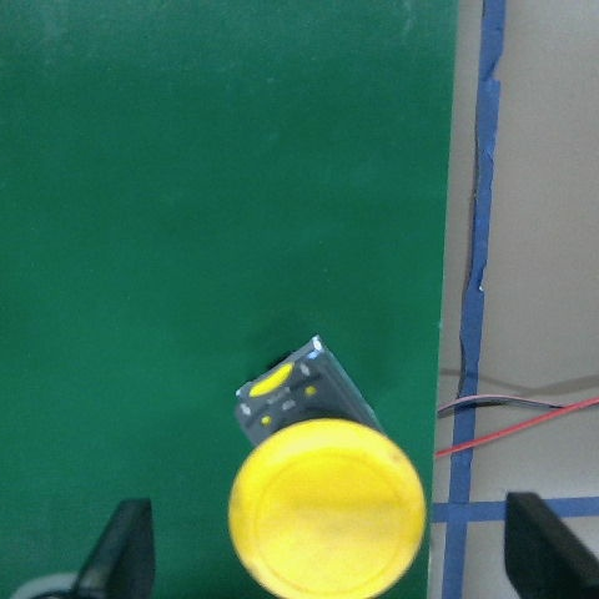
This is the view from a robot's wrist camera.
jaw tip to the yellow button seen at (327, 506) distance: 2.8 cm.
